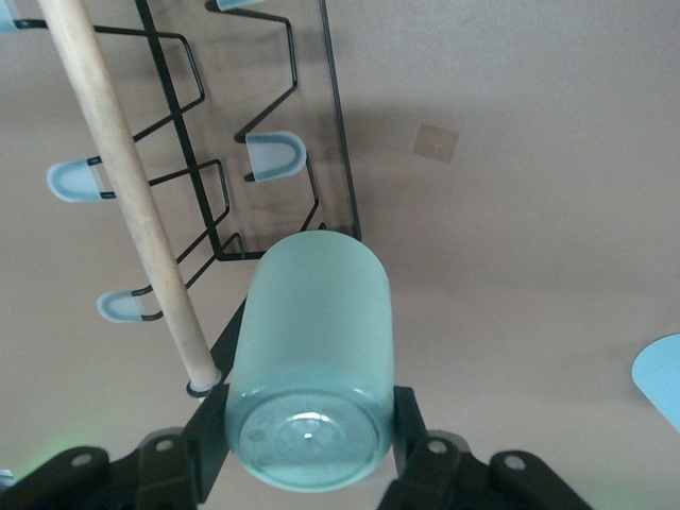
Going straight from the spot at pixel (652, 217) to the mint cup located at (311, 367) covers thirty-two centimetres.
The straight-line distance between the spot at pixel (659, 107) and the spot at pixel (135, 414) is fifty-nine centimetres.
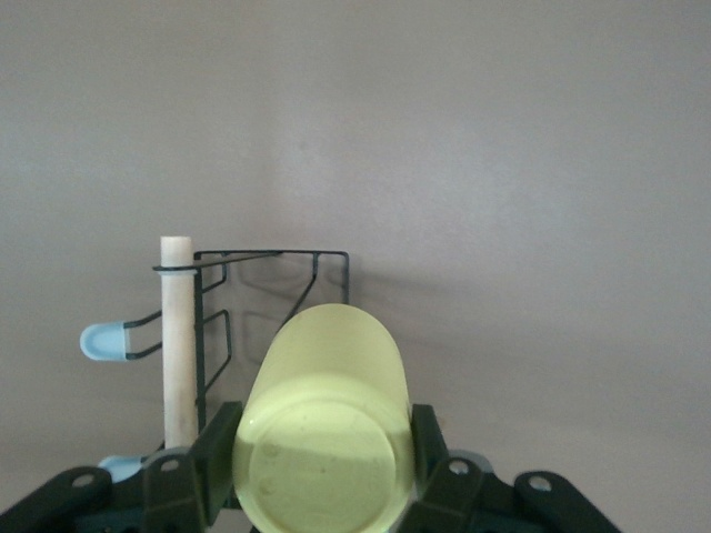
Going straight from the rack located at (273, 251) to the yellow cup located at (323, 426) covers twenty-five centimetres.
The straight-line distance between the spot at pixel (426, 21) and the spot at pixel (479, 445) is thirty-six centimetres.
